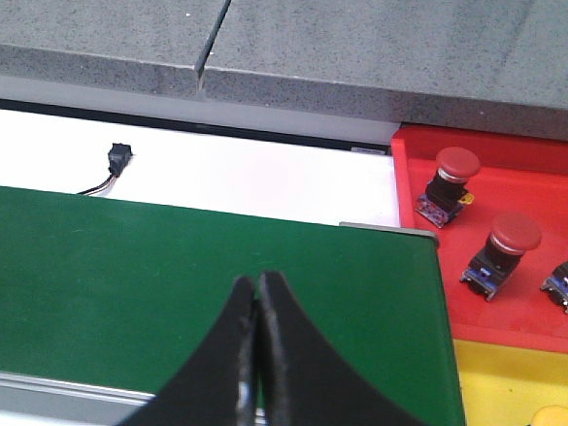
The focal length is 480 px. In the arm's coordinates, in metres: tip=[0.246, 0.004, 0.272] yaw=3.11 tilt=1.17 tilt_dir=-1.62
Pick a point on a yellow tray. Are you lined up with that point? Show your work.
Yellow tray: at (501, 382)
Going straight down, the gripper lands: below the picture
Gap right in the picture ≈ 0.191 m
Gap up in the picture ≈ 0.098 m
Picture right, in the arm's axes = (cos(yaw), sin(yaw)) = (cos(3.11), sin(3.11)) = (-1.000, 0.032)
Picture up, in the arm's axes = (-sin(yaw), cos(yaw)) = (-0.032, -1.000)
Move = gap right × picture right + gap up × picture up = 0.191 × (-1.000, 0.032) + 0.098 × (-0.032, -1.000) = (-0.194, -0.092) m
Goal = tip + move = (0.246, 0.004) + (-0.194, -0.092) = (0.052, -0.088) m
Distance to move = √((-0.194)² + (-0.092)²) = 0.215 m
Lined up (within 0.02 m)? 0.215 ≥ 0.02, so no
